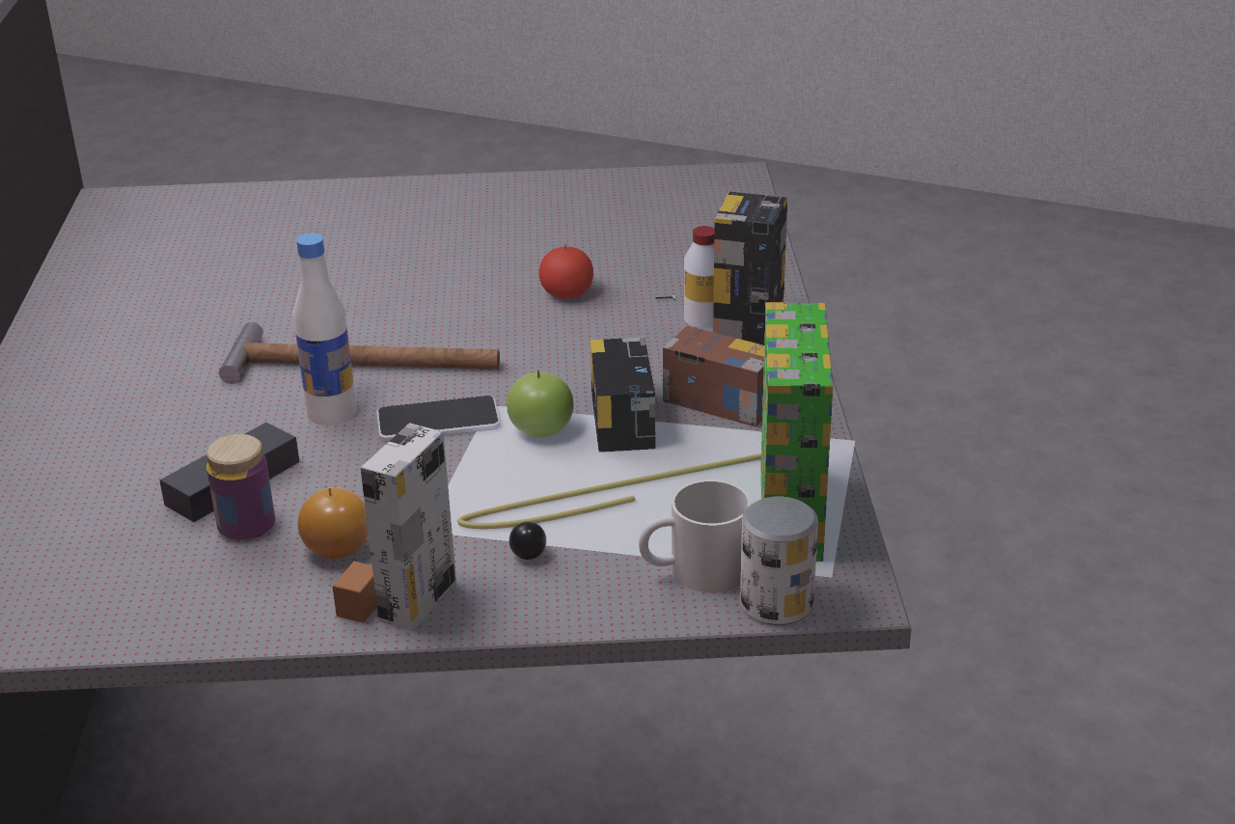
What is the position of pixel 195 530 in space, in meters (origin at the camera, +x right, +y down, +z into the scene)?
(-0.459, 0.128, 1.842)

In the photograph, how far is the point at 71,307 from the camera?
2.282 metres

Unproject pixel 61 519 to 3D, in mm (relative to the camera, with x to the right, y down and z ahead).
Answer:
(-611, 118, 1864)

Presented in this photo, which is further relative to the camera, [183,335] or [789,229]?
[789,229]

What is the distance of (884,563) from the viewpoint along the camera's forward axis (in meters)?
1.769

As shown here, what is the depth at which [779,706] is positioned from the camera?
2.507 metres

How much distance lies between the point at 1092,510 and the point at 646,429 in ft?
4.111

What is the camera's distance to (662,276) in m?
2.325

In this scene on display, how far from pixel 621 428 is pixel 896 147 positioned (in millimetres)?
2302

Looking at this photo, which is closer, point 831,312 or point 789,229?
point 831,312

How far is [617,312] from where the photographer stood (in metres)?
2.241

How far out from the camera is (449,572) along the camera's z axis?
5.682 feet

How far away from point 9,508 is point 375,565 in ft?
1.615

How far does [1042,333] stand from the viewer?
3.436m

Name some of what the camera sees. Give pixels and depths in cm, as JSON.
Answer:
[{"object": "box", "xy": [622, 395], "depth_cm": 191.7}, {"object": "jar", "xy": [240, 486], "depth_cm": 178.1}]

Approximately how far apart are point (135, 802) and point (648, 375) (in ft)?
3.313

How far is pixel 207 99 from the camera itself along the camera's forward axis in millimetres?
4609

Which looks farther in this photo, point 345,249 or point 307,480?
point 345,249
